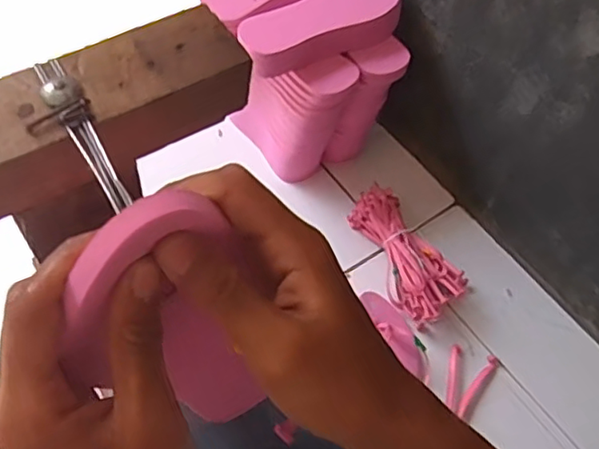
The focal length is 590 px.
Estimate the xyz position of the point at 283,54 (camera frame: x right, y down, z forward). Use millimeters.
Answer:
(-21, -218, 749)

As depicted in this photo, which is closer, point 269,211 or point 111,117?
point 269,211

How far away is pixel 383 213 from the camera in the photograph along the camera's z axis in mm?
874

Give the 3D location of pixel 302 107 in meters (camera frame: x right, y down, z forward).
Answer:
(0.004, -0.157, 0.787)

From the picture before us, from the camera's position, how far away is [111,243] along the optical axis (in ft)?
0.647

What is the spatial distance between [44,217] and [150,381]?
13.8cm

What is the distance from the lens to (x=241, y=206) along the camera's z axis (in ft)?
0.750

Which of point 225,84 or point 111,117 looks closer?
point 111,117

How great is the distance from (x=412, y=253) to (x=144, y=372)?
659 mm

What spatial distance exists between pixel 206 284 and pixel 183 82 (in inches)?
5.05

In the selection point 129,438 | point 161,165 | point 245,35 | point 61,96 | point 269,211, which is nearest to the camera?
point 129,438

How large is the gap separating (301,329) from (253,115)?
0.713 metres

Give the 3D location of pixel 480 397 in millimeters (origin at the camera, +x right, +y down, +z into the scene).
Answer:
(234, 225, 801)

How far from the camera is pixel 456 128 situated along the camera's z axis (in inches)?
34.73

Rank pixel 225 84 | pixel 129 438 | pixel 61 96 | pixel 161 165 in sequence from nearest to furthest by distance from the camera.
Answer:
pixel 129 438 → pixel 61 96 → pixel 225 84 → pixel 161 165

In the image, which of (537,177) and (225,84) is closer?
(225,84)

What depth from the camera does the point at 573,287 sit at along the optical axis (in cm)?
83.4

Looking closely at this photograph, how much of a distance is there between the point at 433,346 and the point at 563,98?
35.9cm

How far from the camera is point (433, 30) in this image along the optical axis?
0.830 meters

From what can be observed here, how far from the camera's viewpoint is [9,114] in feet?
0.906

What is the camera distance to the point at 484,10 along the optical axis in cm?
74.3

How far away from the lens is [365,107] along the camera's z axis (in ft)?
2.765

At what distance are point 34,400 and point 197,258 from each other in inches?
2.87
